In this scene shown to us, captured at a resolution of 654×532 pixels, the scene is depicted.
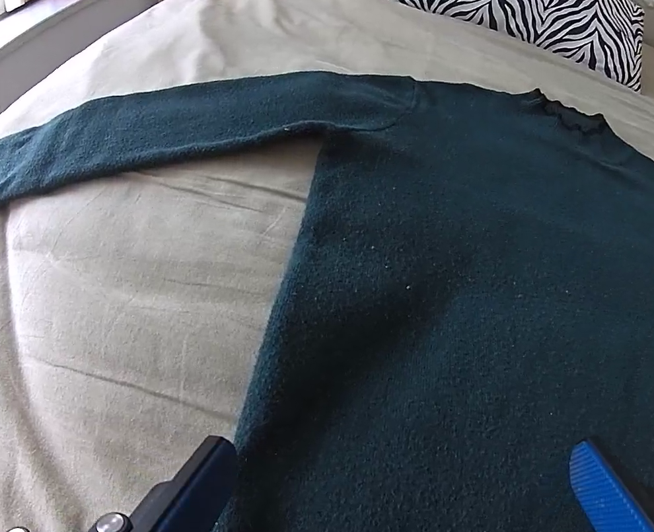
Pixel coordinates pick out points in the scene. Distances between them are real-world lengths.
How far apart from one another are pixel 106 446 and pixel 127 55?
0.465 metres

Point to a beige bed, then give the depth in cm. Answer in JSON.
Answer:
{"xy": [70, 359], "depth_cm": 17.5}

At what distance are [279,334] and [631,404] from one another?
19.0 centimetres

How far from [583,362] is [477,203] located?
0.430 feet

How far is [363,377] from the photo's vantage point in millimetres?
178

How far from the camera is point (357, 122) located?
313 mm

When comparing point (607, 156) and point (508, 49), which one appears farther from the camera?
point (508, 49)

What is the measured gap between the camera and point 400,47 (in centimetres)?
46.9

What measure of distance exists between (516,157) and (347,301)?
8.49 inches

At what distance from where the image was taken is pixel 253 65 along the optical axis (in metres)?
0.387

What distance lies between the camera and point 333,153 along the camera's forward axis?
28.2 centimetres

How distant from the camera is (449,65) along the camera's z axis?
445 millimetres

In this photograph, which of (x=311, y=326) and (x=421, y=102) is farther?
(x=421, y=102)

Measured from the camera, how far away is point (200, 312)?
0.197m

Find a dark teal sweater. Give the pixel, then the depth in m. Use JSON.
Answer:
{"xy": [501, 293], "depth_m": 0.215}

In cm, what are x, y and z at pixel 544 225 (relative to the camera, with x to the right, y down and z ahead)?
(15.2, -3.3, 25.9)

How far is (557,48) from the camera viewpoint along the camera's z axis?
0.652m

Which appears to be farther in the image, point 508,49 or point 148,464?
point 508,49

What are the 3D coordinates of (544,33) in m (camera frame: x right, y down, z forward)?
(0.412, -0.500, 0.649)
